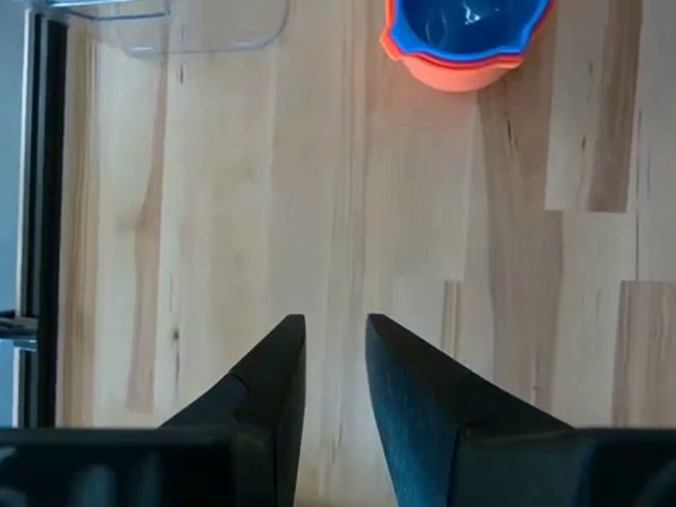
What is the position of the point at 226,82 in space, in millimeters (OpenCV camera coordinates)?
(-83, -126, 331)

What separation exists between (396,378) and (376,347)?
0.52 inches

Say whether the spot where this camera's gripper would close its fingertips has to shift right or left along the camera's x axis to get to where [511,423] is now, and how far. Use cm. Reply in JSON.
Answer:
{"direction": "right", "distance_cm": 2.2}

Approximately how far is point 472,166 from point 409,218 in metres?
0.051

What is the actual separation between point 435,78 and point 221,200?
0.548 ft

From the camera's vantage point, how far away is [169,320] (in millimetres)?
341

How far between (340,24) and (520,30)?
0.126 meters

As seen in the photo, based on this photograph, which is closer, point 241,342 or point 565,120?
point 565,120

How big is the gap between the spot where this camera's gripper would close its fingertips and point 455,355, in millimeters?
212

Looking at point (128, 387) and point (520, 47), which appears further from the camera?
point (128, 387)

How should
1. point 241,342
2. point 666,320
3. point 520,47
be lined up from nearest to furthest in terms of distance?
point 520,47
point 666,320
point 241,342

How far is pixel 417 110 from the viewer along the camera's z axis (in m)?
0.306

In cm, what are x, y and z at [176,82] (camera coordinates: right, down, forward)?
(-12.3, -13.0, 33.8)

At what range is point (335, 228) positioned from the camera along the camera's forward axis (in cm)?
31.7

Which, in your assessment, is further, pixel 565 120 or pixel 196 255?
pixel 196 255

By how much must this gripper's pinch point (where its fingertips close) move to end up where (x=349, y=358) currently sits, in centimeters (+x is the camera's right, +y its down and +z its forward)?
(0.7, 5.2, 20.6)

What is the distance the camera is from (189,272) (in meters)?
0.338

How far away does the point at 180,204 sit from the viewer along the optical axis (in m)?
0.338

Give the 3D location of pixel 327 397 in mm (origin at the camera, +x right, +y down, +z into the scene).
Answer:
(-8, 101, 319)

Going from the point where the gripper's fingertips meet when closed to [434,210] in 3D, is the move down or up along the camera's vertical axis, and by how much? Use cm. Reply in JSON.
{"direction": "up", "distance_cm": 4.8}

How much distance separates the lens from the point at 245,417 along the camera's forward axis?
60 mm

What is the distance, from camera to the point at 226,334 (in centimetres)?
33.3

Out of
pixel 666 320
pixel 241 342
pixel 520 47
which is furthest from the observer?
pixel 241 342

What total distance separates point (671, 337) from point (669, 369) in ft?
0.062

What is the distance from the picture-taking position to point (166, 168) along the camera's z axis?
0.340 metres

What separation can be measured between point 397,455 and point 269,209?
0.842ft

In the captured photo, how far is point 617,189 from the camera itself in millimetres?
285
